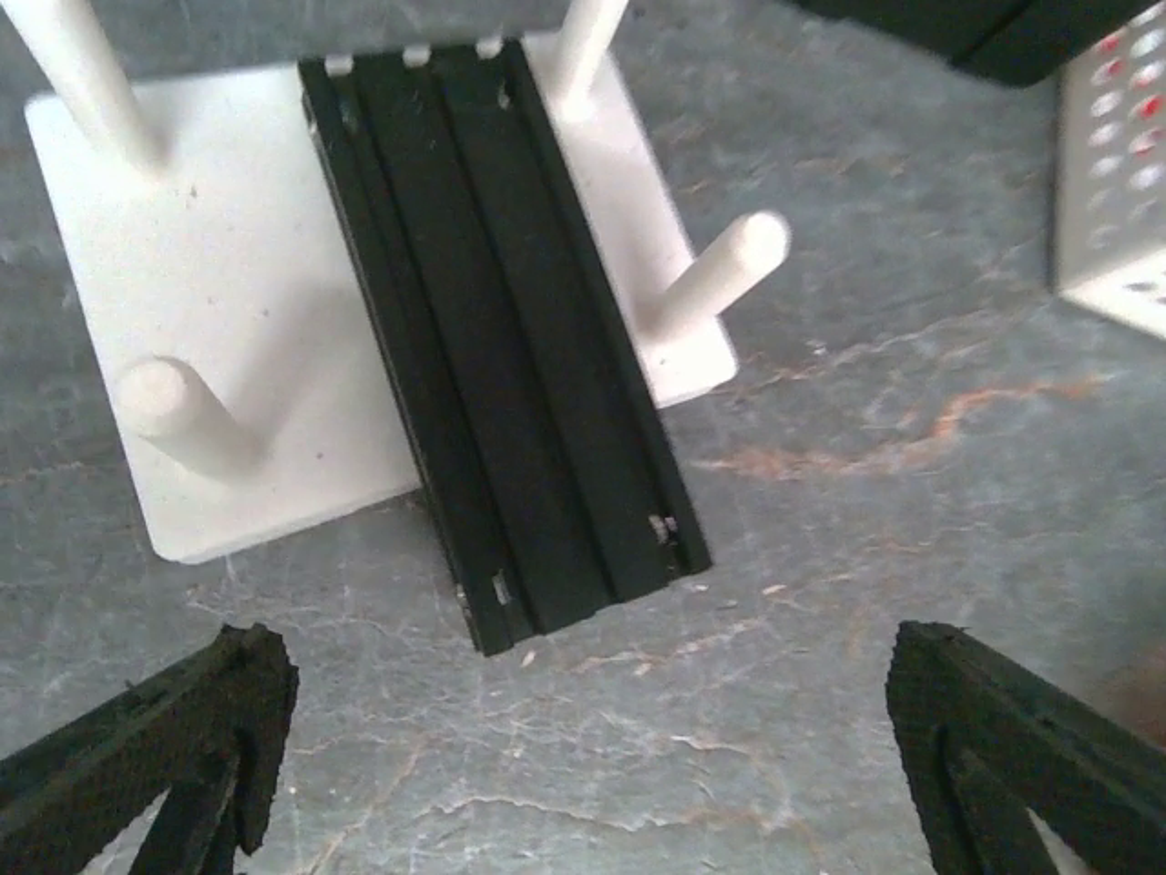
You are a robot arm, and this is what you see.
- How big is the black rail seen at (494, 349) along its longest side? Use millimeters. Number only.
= 153
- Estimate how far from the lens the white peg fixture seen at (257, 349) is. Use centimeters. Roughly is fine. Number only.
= 17
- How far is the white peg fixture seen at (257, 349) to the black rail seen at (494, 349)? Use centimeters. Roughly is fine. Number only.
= 6
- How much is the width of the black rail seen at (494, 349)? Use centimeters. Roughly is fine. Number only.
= 6
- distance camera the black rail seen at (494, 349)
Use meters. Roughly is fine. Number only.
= 0.17
